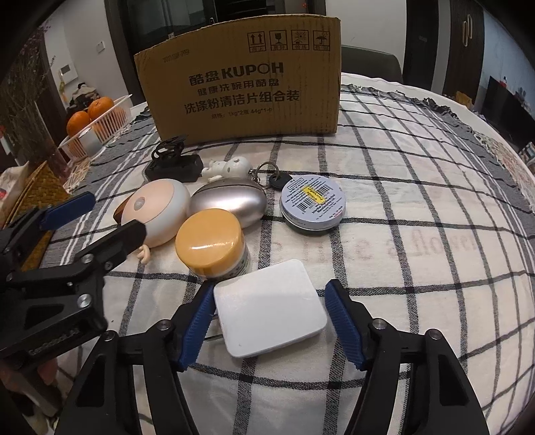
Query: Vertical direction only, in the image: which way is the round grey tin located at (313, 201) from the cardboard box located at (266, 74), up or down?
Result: Down.
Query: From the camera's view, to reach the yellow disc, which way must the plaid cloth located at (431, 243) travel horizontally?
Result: Left.
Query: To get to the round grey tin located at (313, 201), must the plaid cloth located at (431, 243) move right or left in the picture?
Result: Left.
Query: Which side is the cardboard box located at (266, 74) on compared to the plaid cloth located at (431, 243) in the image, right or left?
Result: Left.
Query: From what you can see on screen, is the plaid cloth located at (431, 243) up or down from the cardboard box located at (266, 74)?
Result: Down.
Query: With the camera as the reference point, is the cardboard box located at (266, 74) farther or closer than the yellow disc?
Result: Farther.
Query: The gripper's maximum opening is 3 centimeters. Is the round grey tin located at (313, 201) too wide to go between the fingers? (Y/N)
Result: Y.
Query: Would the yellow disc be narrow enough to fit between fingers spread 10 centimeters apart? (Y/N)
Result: Y.
